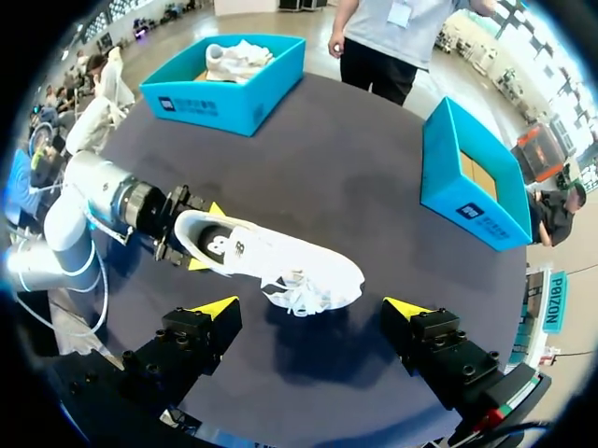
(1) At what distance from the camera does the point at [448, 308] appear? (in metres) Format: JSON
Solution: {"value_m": 0.343}
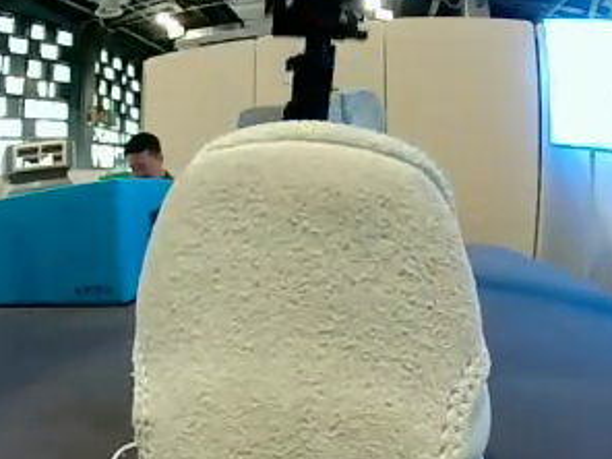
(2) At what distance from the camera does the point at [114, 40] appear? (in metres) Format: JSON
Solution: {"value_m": 6.235}
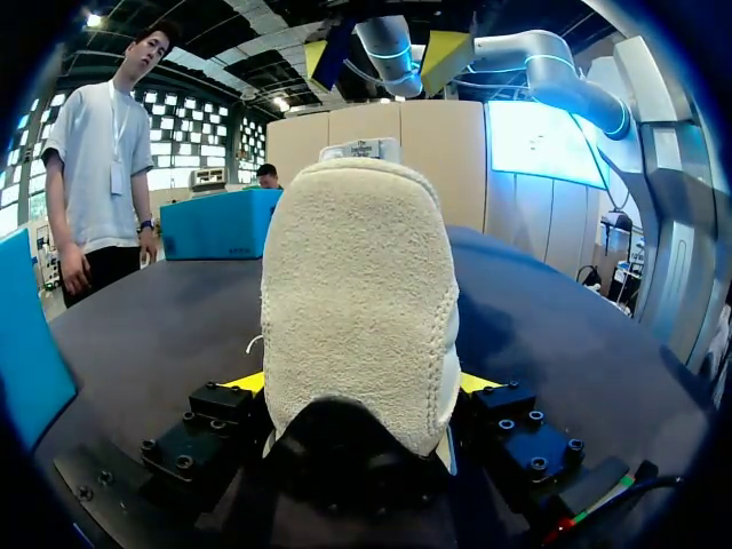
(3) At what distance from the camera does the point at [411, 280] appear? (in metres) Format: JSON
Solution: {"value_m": 0.065}
